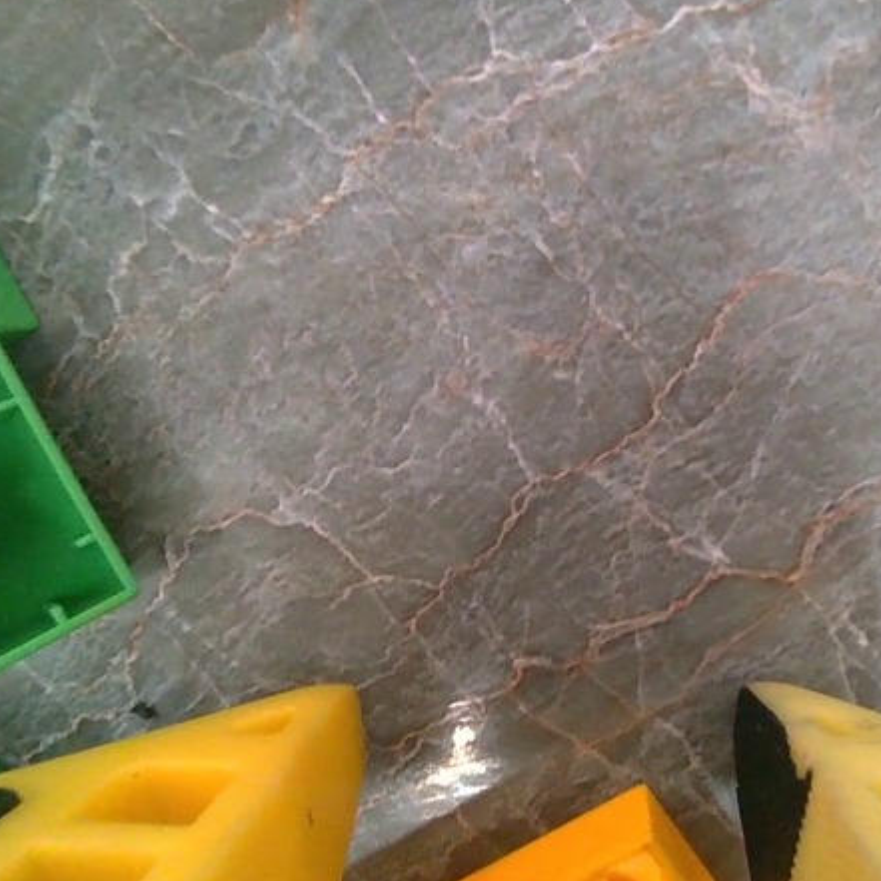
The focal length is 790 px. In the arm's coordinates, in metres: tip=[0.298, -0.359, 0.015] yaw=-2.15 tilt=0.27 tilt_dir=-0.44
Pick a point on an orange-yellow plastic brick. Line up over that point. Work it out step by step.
Orange-yellow plastic brick: pixel (622, 860)
Where the gripper would land: (536, 722)
Gap right in the picture ≈ 0.009 m
Gap up in the picture ≈ -0.012 m
Picture right, in the arm's axes = (cos(yaw), sin(yaw)) = (cos(-2.15), sin(-2.15)) = (-0.547, -0.837)
Picture up, in the arm's axes = (-sin(yaw), cos(yaw)) = (0.837, -0.547)
Move = gap right × picture right + gap up × picture up = 0.009 × (-0.547, -0.837) + (-0.012) × (0.837, -0.547) = (-0.015, -0.001) m
New position = tip + move = (0.298, -0.359) + (-0.015, -0.001) = (0.283, -0.360) m
Distance to move = √((-0.015)² + (-0.001)²) = 0.015 m
Already lined up (within 0.02 m)? 0.015 < 0.02, so yes
